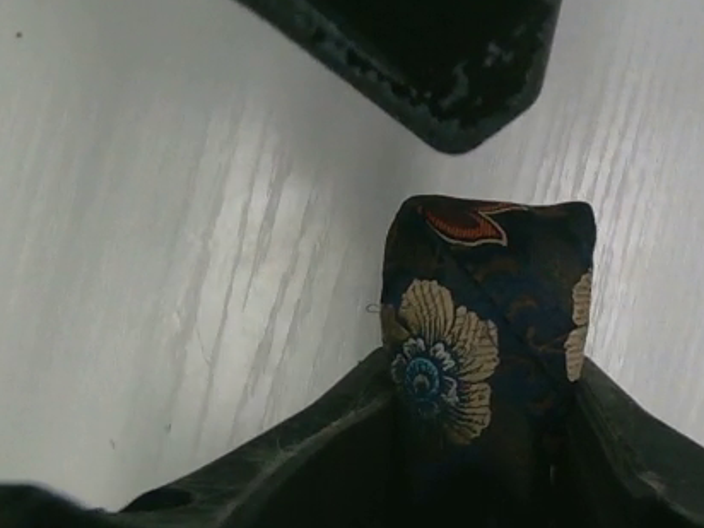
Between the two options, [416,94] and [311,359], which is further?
[311,359]

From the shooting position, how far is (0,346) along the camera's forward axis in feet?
0.54

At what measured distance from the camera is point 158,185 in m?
0.17

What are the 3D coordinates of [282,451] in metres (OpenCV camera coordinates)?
(-0.008, 0.024, 0.095)

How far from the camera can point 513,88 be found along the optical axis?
72 millimetres

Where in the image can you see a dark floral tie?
(491, 301)

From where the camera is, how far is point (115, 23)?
0.17 m

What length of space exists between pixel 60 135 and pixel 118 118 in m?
0.01

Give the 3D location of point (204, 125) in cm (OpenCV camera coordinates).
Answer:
(-3.0, -2.9, 16.5)

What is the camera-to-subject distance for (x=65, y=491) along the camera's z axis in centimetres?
15.9

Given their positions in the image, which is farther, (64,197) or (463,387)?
(64,197)

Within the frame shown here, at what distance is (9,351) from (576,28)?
0.14 m

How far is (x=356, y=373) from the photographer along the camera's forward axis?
13.0cm

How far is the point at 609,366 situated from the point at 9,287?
12.5 cm

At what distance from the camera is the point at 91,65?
170 millimetres

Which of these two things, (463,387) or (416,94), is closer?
(416,94)

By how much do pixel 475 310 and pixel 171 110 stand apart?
8.7 cm

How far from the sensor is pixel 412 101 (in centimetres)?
7.1
